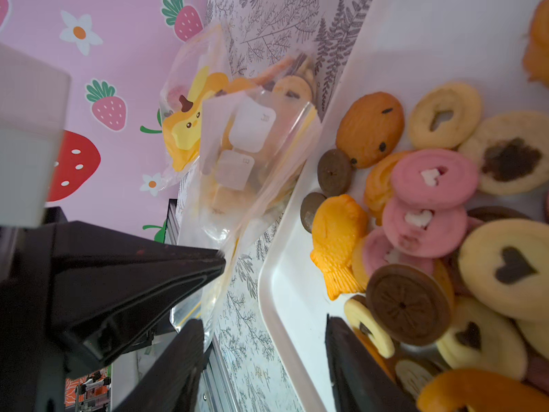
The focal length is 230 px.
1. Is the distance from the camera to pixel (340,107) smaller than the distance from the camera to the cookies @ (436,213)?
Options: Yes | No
No
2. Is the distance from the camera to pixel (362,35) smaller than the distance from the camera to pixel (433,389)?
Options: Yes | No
No
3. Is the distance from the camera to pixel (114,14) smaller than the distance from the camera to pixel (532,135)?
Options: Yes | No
No
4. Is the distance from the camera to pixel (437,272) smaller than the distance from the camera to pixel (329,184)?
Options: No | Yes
Yes
